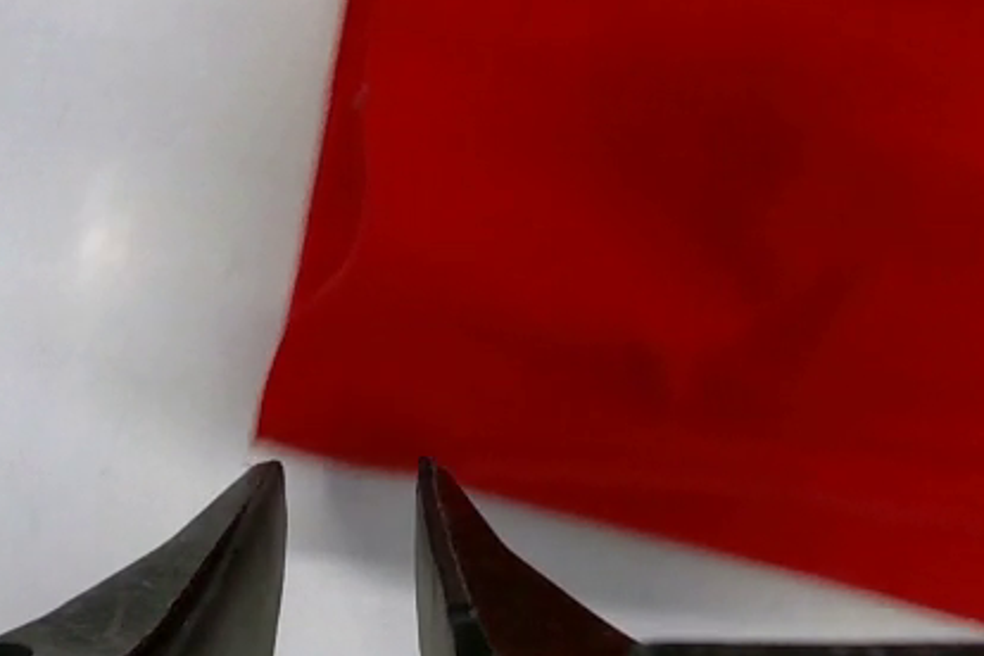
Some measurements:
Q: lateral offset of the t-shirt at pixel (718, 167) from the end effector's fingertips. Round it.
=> Right by 6 cm
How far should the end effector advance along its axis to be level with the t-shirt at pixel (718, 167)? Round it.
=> Approximately 3 cm
